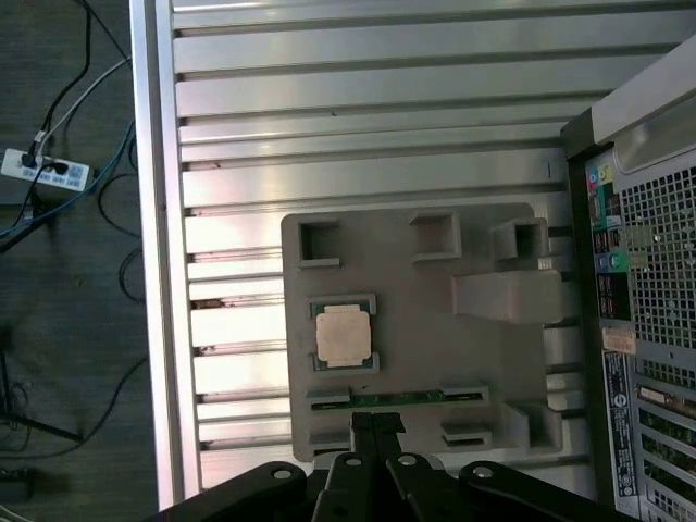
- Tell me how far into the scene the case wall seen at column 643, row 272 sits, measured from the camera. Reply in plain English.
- The distance between the lens and the case wall seen at column 643, row 272 is 11.9 in.
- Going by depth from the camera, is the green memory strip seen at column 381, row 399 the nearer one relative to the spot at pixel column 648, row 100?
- no
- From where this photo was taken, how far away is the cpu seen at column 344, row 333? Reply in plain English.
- In camera coordinates, the cpu seen at column 344, row 333 has a depth of 13.7 in.
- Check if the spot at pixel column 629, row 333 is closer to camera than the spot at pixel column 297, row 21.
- yes
